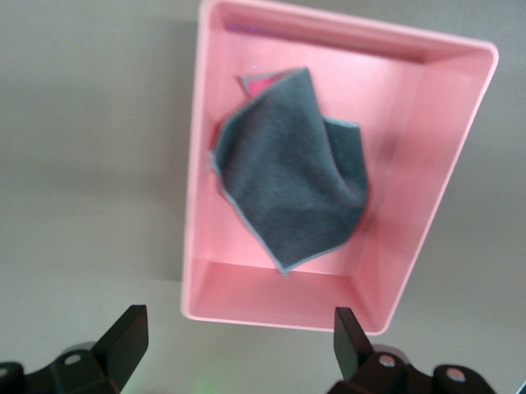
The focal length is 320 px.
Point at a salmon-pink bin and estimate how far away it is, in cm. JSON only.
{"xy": [412, 85], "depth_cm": 36.3}
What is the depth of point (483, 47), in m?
0.26
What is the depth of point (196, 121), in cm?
27.0
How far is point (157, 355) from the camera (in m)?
0.52
